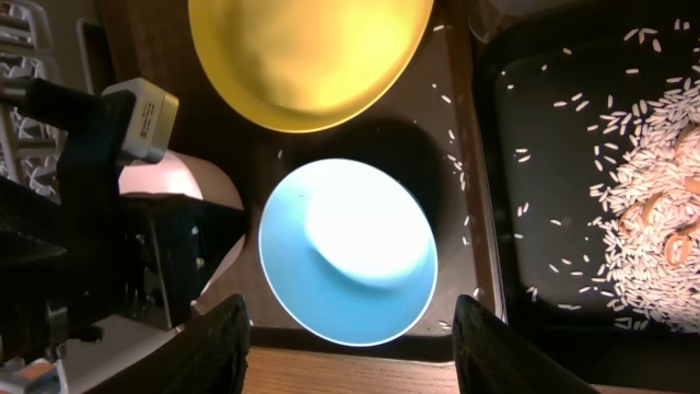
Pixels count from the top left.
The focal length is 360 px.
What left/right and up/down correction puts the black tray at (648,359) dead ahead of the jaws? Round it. 17 cm to the right / 9 cm down.
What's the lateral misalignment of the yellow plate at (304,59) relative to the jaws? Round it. 3 cm to the left.
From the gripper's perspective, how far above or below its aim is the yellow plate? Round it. 5 cm up.
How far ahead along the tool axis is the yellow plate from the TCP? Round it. Approximately 20 cm.
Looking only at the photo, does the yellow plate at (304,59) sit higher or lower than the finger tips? Higher.
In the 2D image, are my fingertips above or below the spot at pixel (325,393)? Above.
